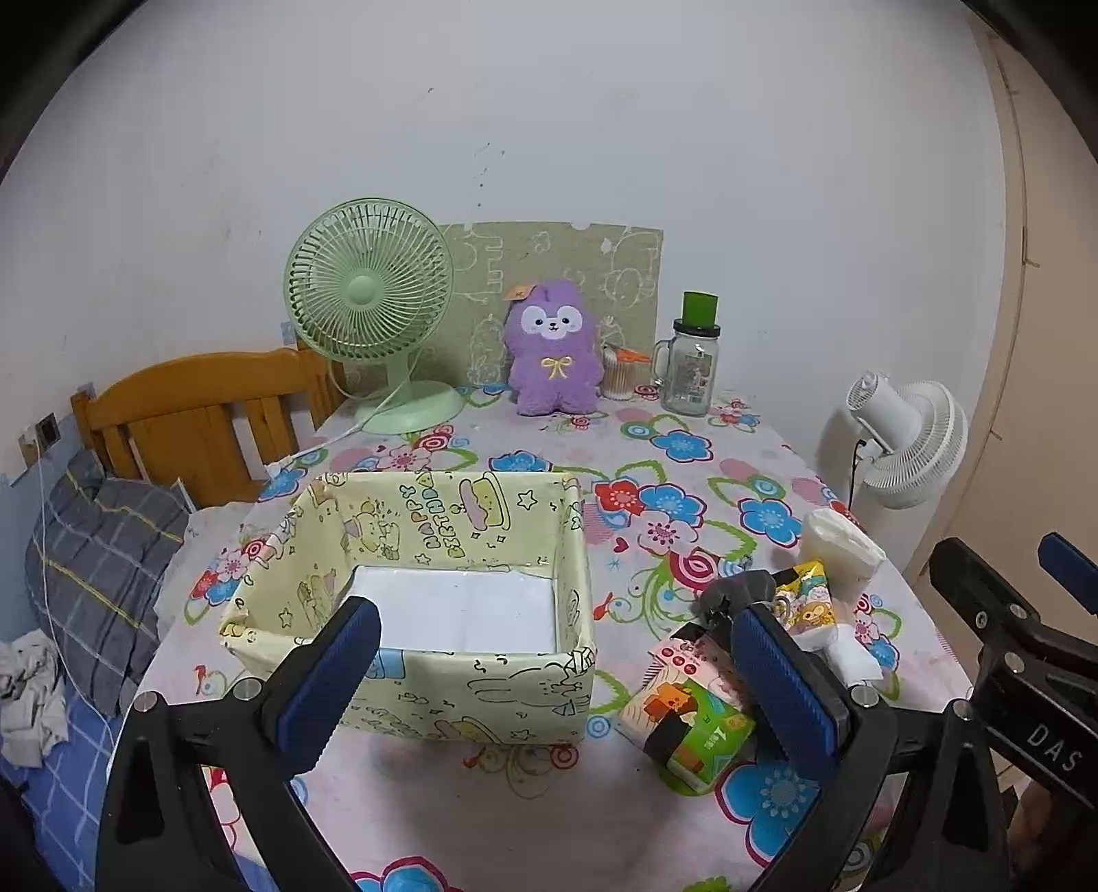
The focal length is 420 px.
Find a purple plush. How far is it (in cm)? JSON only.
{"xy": [550, 326], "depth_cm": 59.6}
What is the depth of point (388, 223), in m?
0.398
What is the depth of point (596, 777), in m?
0.200
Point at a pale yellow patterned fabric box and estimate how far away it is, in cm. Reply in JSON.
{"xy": [486, 521], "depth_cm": 30.4}
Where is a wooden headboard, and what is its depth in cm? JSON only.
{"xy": [204, 385], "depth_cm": 63.0}
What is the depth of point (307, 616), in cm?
24.2
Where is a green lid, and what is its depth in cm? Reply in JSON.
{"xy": [699, 308], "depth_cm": 55.4}
